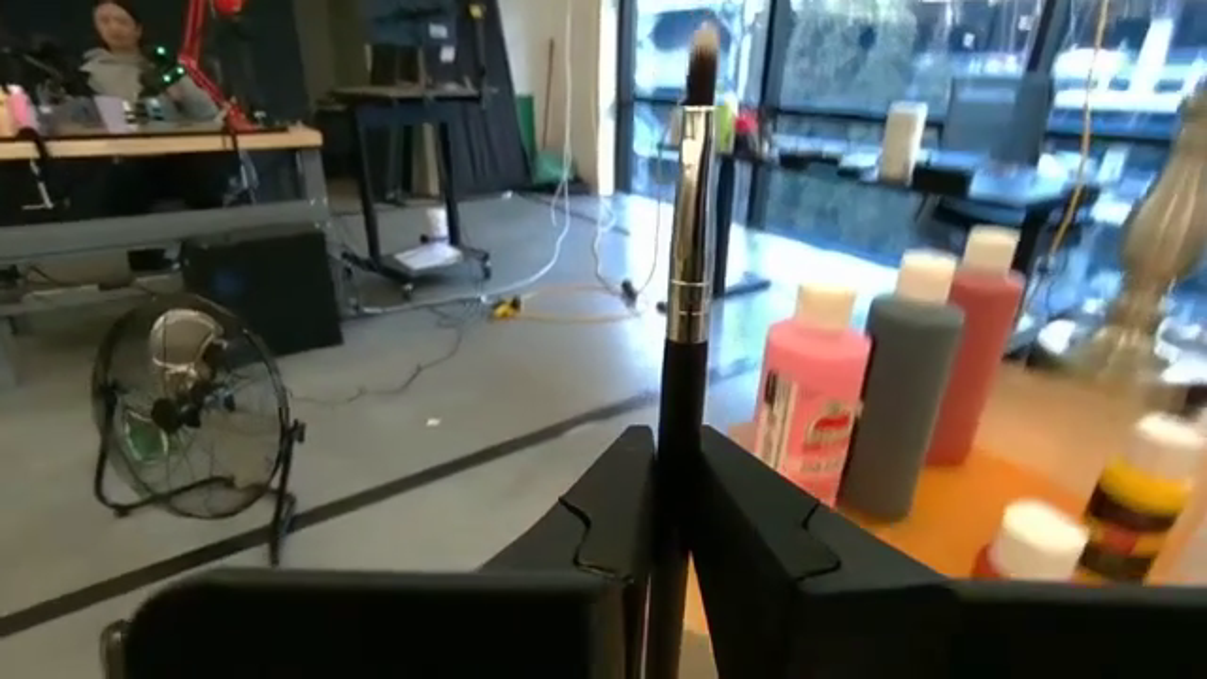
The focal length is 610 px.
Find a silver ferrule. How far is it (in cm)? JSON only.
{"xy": [689, 295], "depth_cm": 9.0}
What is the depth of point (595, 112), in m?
4.834
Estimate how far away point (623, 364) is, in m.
2.444
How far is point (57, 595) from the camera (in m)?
1.352
